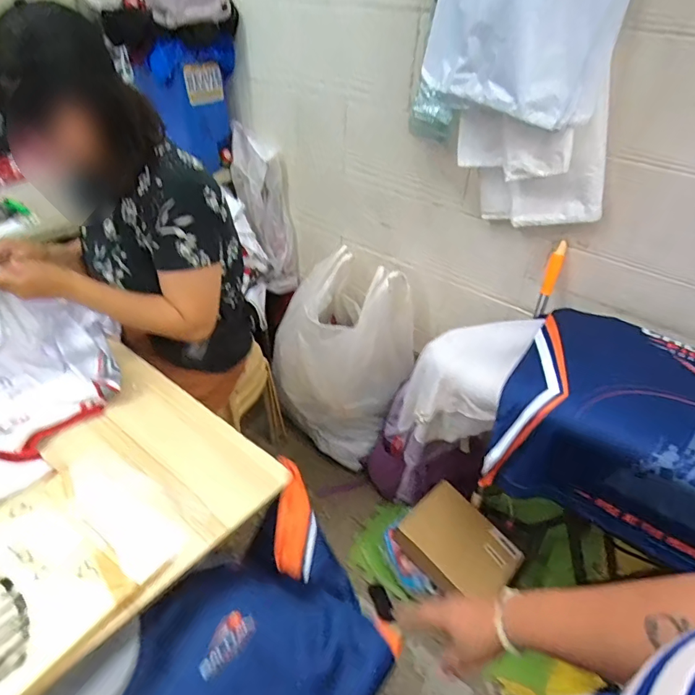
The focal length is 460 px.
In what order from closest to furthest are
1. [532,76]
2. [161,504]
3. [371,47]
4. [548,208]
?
[161,504] < [532,76] < [548,208] < [371,47]

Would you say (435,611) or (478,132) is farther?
(478,132)

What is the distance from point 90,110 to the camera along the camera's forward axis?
2.393 feet

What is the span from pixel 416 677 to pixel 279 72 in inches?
64.70

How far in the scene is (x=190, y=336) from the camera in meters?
0.93

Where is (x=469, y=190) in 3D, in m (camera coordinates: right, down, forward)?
(0.302, -0.389, 1.142)

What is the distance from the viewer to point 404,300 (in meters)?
1.36

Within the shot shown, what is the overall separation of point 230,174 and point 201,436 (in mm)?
1112

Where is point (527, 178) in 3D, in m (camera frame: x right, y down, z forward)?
(0.387, -0.364, 0.988)

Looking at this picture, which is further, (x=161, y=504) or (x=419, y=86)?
(x=419, y=86)

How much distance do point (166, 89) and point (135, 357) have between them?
36.47 inches

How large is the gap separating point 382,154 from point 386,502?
103.7 cm

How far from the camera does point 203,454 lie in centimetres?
76.3

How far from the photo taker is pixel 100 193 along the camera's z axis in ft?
2.66

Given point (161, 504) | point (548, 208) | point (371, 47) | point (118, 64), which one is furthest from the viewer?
point (118, 64)

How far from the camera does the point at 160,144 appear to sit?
836 millimetres

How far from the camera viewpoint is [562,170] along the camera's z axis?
0.92 meters

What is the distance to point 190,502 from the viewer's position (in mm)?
689

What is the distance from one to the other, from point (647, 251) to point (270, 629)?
103.2cm

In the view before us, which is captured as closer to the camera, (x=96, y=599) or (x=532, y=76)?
(x=96, y=599)

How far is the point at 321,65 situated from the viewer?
1.27 meters

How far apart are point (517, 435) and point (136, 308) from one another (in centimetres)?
73.6

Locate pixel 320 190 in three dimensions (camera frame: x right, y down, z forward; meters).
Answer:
(-0.086, -0.502, 1.467)
